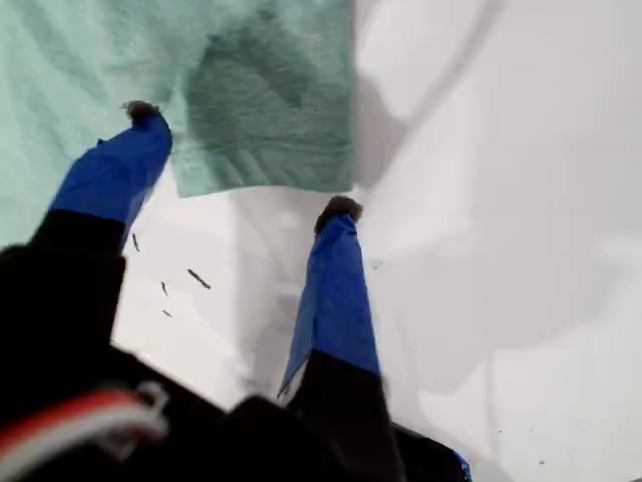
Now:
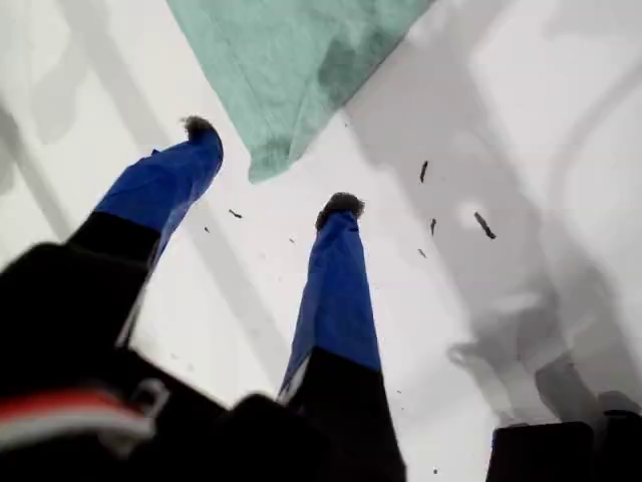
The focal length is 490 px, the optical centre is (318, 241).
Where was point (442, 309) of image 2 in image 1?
[179, 323]
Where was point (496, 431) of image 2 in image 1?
hidden
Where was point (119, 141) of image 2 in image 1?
out of view
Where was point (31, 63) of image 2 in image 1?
out of view
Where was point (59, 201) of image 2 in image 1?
out of view
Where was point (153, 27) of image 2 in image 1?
out of view
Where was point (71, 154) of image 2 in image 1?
out of view
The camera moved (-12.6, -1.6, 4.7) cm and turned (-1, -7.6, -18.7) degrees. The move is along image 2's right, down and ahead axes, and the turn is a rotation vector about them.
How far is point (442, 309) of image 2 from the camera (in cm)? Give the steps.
In image 1: (179, 323)
Lens distortion: small
Corrected for the turn = (179, 323) rotated by (1, 7.6, 18.7) degrees = (229, 275)
Disparity in x = 229 - 442 = -213 px
Pixels from centre = 229 - 318 = -89 px
Depth = (focal length · move right - pixels from centre · move ahead) / disparity = (490 · (-12.6) - (-89) · 4.7) / (-213) = (-6174 - (-418.3)) / (-213) = -5755.7 / (-213) = 27.0 cm
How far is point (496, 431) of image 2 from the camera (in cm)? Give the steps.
In image 1: hidden, so can't triangulate
Estimated depth ≈ 27.7 cm
